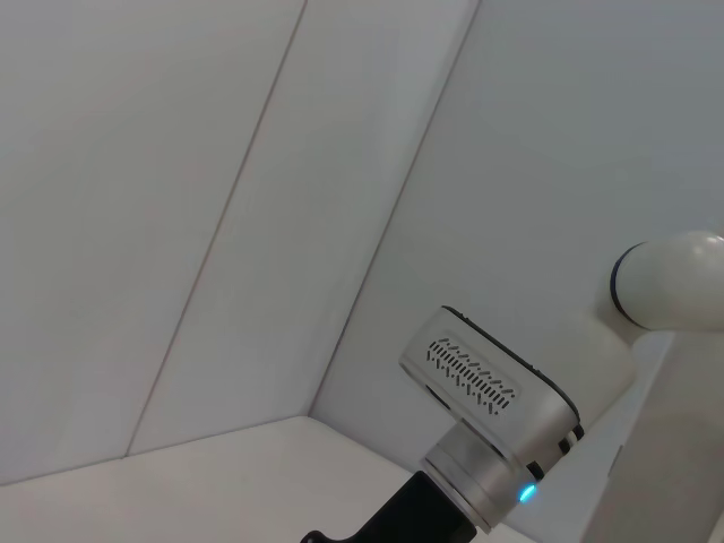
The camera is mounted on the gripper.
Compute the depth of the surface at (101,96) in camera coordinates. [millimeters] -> about 452 mm
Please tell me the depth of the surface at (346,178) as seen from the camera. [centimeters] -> about 79.8 cm
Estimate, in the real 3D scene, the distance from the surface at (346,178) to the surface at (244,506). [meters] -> about 0.374 m
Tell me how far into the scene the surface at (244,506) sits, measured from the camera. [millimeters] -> about 641 mm
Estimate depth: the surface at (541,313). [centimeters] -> about 88.1 cm
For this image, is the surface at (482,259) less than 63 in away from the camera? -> yes
